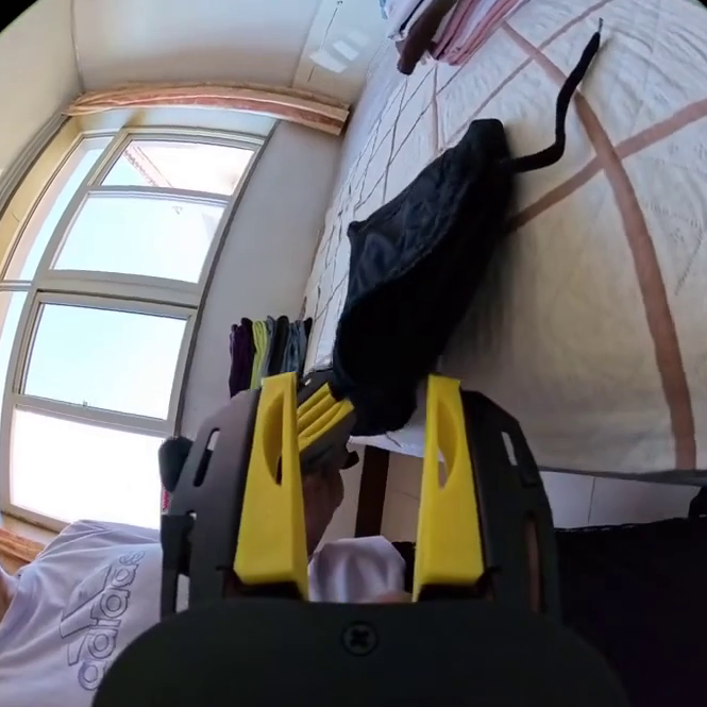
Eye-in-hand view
deeper object, the point at x=111, y=295 vs the point at x=531, y=368 ... point at x=111, y=295
the point at x=111, y=295–the point at x=400, y=633 distance (cm) ... 202
3D dist the point at x=531, y=368 to the point at x=254, y=365 (cm) ... 95
the point at x=254, y=365 camera distance (cm) ... 101
